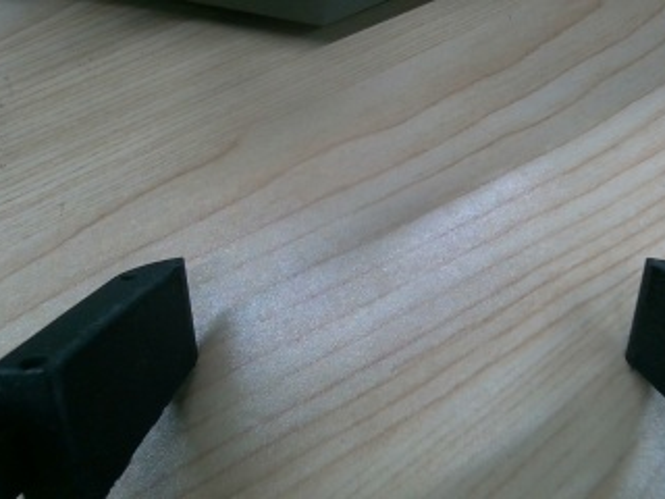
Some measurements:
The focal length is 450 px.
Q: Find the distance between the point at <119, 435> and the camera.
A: 7.3 cm
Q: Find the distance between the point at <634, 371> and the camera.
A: 12.1 cm
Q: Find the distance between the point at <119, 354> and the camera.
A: 7.3 cm
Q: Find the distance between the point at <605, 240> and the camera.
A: 14.2 cm
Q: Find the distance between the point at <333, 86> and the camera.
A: 17.9 cm
